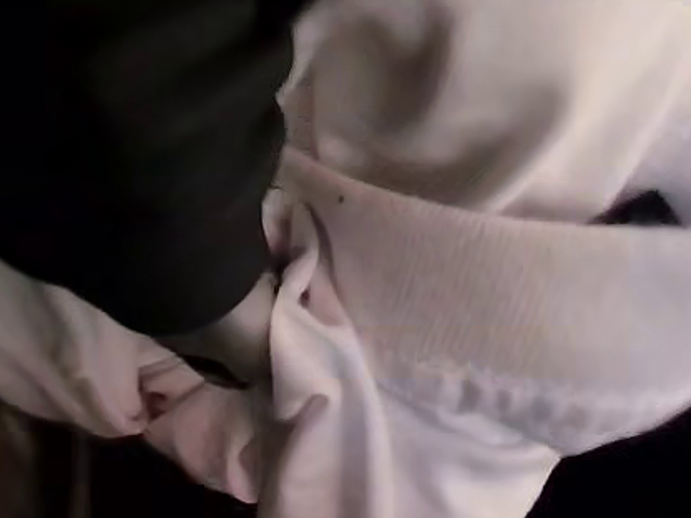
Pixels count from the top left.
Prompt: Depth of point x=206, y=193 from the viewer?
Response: Somewhere near 118 millimetres.

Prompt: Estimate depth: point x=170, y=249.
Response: Maybe 97 millimetres.

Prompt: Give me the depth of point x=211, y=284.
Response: Somewhere near 116 millimetres.

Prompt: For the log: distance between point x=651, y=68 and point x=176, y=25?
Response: approx 86 millimetres

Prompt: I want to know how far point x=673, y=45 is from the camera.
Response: Close to 103 millimetres.

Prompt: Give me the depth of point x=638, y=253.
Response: It's roughly 104 millimetres from the lens.

